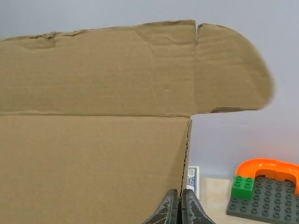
[request] Check the distance from my fingertips to the green brick seen at (242,187). Reply in plain English.
[reply] The separation between the fingertips and the green brick seen at (242,187) measures 13 in.
[request] Sideways, where's the grey baseplate seen at (274,201) compared to the fingertips? Reply in plain English.
[reply] In the left-right direction, the grey baseplate seen at (274,201) is displaced from the claw by 5 in right.
[request] How much approach distance remains between the fingertips and the grey baseplate seen at (274,201)? Reply in plain English.
[reply] In the pointing direction, the distance still to close between the jaws and the grey baseplate seen at (274,201) is 6 in.
